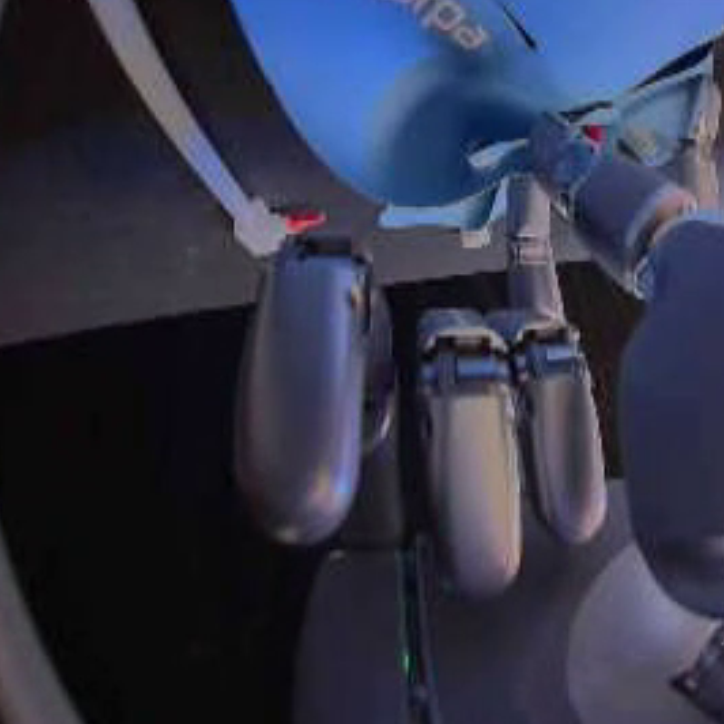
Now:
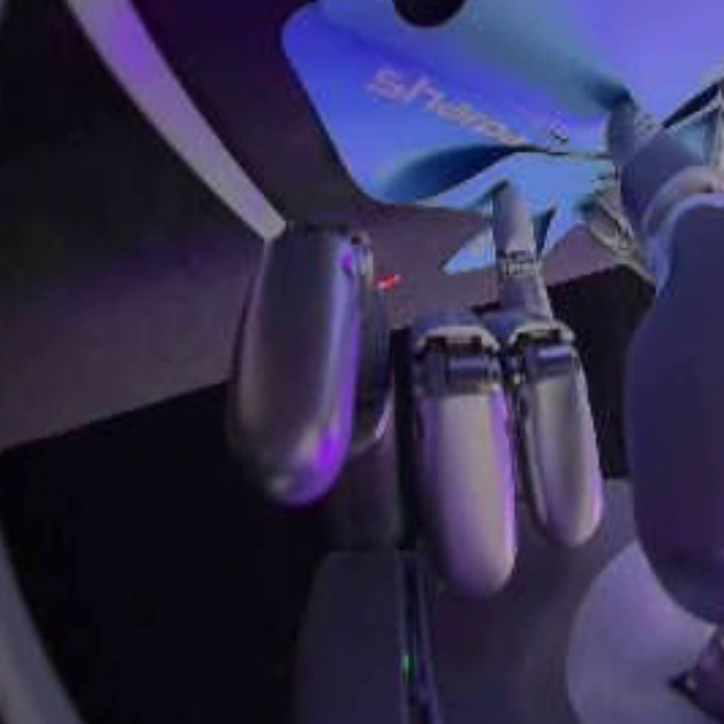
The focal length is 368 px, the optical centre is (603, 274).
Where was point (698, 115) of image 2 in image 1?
[681, 77]
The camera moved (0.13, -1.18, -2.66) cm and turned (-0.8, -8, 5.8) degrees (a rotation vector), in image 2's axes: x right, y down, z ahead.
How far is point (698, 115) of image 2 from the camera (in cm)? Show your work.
In image 1: (681, 77)
Lens distortion: too large to triangulate
Depth by eye ≈ 16.8 cm
